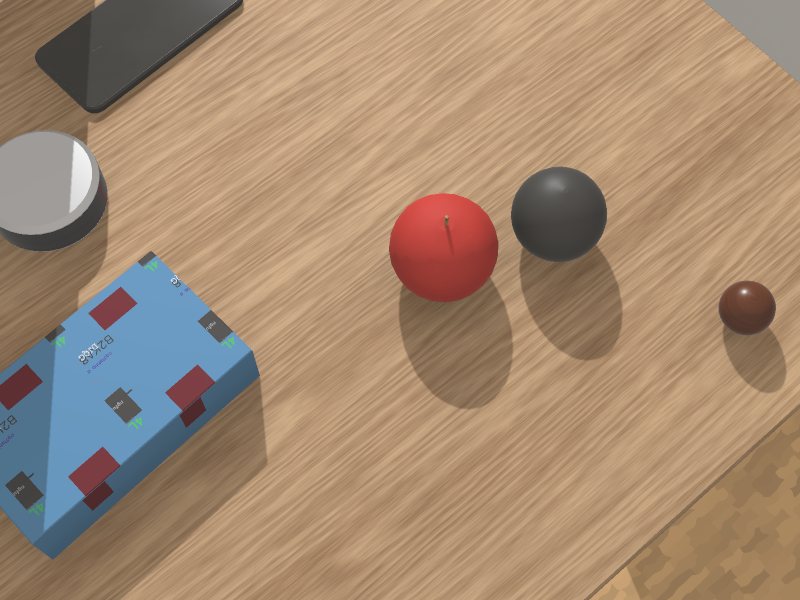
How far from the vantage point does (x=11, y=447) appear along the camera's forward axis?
2.277ft

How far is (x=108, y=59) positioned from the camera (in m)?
0.86

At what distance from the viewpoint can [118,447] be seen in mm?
695

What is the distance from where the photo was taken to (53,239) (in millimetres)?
785

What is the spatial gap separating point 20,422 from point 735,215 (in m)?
0.52

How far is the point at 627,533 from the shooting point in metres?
0.72

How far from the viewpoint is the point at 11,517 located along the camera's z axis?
676mm

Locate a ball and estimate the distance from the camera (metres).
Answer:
(559, 214), 0.750 metres

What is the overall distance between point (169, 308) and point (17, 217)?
0.447 ft

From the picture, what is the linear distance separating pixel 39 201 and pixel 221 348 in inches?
7.02

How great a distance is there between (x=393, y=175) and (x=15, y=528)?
359 mm

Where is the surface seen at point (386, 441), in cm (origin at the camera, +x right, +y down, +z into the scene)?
(-0.9, 9.5, 74.9)

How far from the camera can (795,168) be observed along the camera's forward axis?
0.84m

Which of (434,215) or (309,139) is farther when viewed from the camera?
(309,139)

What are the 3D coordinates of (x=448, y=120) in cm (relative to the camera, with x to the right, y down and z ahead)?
(3.7, -13.7, 85.4)

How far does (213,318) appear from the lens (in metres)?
0.73

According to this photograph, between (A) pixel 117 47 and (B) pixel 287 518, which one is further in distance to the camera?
(A) pixel 117 47

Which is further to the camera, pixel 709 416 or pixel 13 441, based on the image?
pixel 709 416
